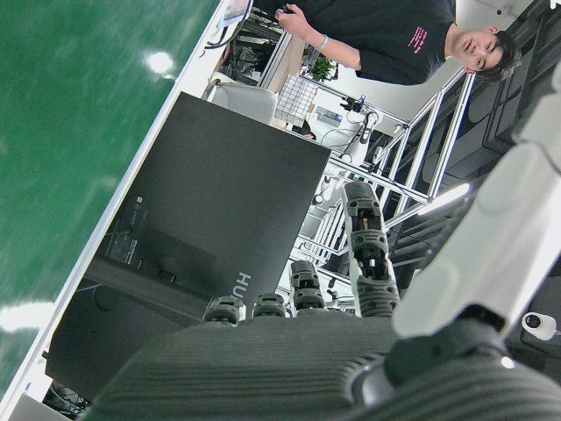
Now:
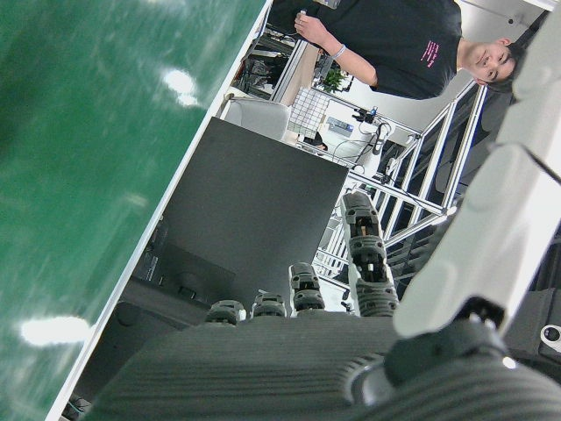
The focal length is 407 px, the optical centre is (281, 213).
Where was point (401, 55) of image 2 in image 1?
[389, 42]
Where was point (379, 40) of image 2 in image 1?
[366, 26]
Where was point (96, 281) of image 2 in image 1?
[54, 251]
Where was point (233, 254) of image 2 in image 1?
[214, 237]
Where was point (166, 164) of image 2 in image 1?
[131, 131]
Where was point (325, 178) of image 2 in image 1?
[308, 160]
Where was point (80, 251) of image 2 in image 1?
[30, 216]
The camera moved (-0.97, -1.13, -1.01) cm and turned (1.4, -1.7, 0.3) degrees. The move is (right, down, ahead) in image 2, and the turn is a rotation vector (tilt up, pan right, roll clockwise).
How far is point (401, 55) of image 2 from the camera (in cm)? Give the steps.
Match in image 1: (389, 42)
Lens distortion: small
Corrected for the turn = (389, 42) rotated by (-1.4, 1.7, -0.3) degrees = (400, 52)
Parallax in y = 52 - 55 = -3 px, too small to triangulate
Estimated depth ≈ 163.9 cm
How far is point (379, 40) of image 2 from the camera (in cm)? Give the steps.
Match in image 1: (366, 26)
Lens distortion: small
Corrected for the turn = (366, 26) rotated by (-1.4, 1.7, -0.3) degrees = (377, 36)
Parallax in y = 36 - 40 = -4 px, too small to triangulate
Estimated depth ≈ 161.9 cm
